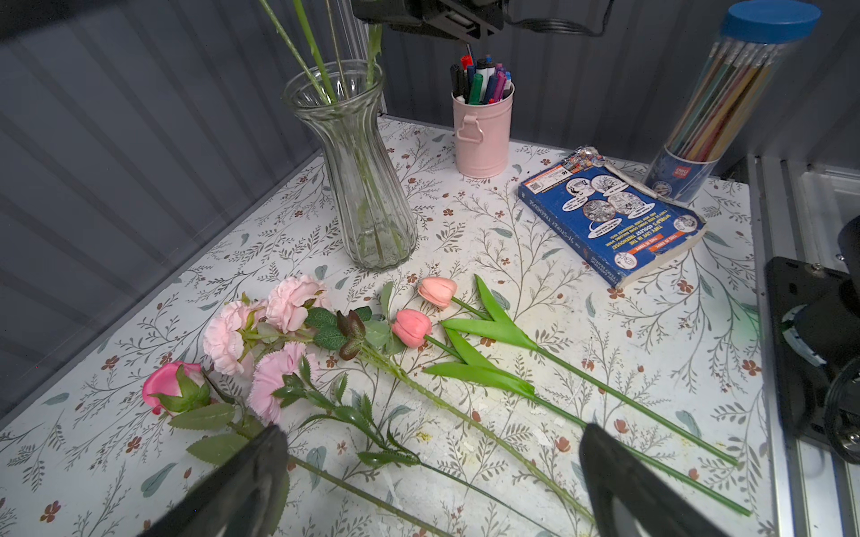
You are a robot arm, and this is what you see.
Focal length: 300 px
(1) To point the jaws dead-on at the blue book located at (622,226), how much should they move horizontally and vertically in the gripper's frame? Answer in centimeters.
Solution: The gripper should go 24.3 centimetres right and 4.0 centimetres down.
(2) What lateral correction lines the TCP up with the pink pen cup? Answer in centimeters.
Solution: Close to 7.6 centimetres right.
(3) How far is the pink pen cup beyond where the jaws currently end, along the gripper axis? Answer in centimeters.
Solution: About 41.7 centimetres, forward only.
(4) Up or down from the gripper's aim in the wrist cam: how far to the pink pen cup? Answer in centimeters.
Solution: The pink pen cup is 6.8 centimetres up.
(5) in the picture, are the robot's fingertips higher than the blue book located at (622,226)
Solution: No.
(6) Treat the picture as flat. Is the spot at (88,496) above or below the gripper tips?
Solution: In the picture, the spot at (88,496) is below the gripper tips.
